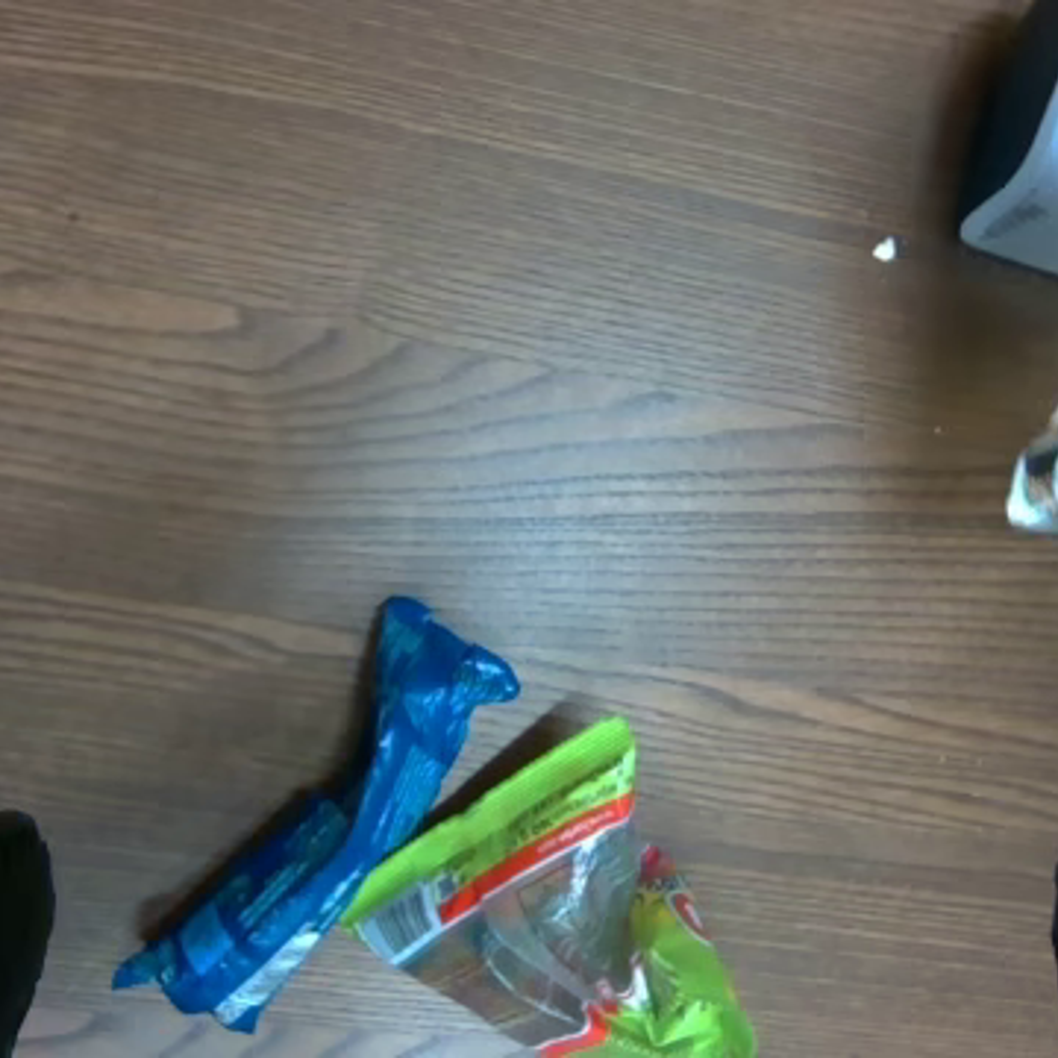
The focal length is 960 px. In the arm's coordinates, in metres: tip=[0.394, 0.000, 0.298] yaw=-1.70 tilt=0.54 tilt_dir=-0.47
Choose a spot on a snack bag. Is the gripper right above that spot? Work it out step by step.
Snack bag: pixel (518, 909)
Spot straight below the gripper: (398, 653)
Gap right in the picture ≈ 0.042 m
Gap up in the picture ≈ -0.091 m
Picture right, in the arm's axes = (cos(yaw), sin(yaw)) = (cos(-1.70), sin(-1.70)) = (-0.129, -0.992)
Picture up, in the arm's axes = (-sin(yaw), cos(yaw)) = (0.992, -0.129)
Move = gap right * picture right + gap up * picture up = 0.042 * (-0.129, -0.992) + (-0.091) * (0.992, -0.129) = (-0.096, -0.030) m
New position = tip + move = (0.394, 0.000) + (-0.096, -0.030) = (0.298, -0.030) m
Distance to move = sqrt((-0.096)^2 + (-0.030)^2) = 0.101 m
Lined up (within 0.02 m)? 0.101 >= 0.02, so no
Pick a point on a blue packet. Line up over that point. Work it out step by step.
Blue packet: pixel (230, 950)
Spot straight below the gripper: (398, 653)
Gap right in the picture ≈ -0.060 m
Gap up in the picture ≈ -0.106 m
Picture right, in the arm's axes = (cos(yaw), sin(yaw)) = (cos(-1.70), sin(-1.70)) = (-0.129, -0.992)
Picture up, in the arm's axes = (-sin(yaw), cos(yaw)) = (0.992, -0.129)
Move = gap right * picture right + gap up * picture up = -0.060 * (-0.129, -0.992) + (-0.106) * (0.992, -0.129) = (-0.097, 0.073) m
New position = tip + move = (0.394, 0.000) + (-0.097, 0.073) = (0.297, 0.073) m
Distance to move = sqrt((-0.097)^2 + 0.073^2) = 0.121 m
Lined up before moving (within 0.02 m)? 0.121 >= 0.02, so no
